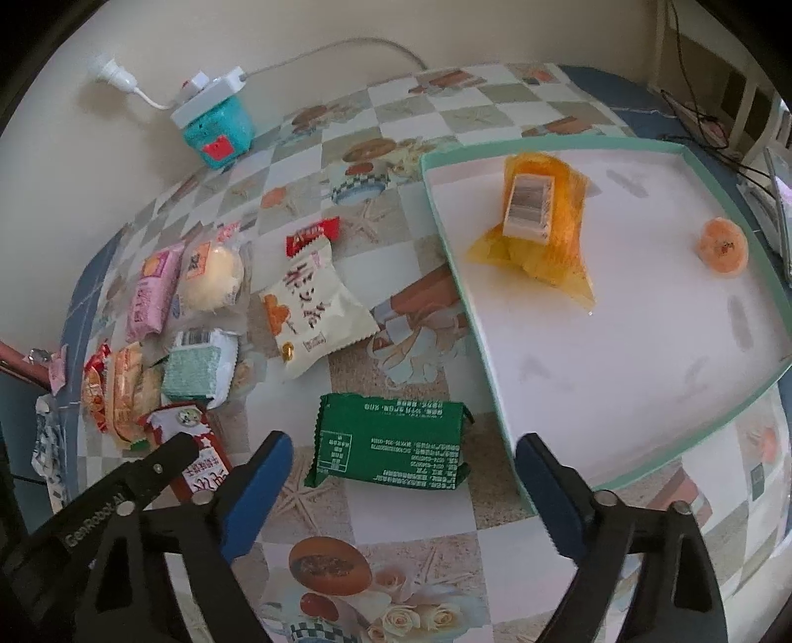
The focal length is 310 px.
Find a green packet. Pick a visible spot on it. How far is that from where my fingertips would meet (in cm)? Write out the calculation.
Where the fingertips would meet: pixel (403, 432), depth ≈ 12.9 cm
Green packet: pixel (397, 443), depth ≈ 13.4 cm
Forward = object depth - fingertip depth = 13.4 - 12.9 = 0.5 cm
Right of the fingertips ≈ -0.3 cm
Down from the fingertips ≈ 0.6 cm
Straight-line distance = sqrt(forward^2 + right^2 + down^2) = sqrt(0.5^2 + (-0.3)^2 + 0.6^2) = 0.8 cm
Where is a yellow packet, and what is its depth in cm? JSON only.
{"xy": [554, 262], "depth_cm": 13.9}
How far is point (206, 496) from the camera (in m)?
0.066
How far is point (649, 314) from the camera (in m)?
0.145
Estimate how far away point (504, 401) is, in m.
0.152
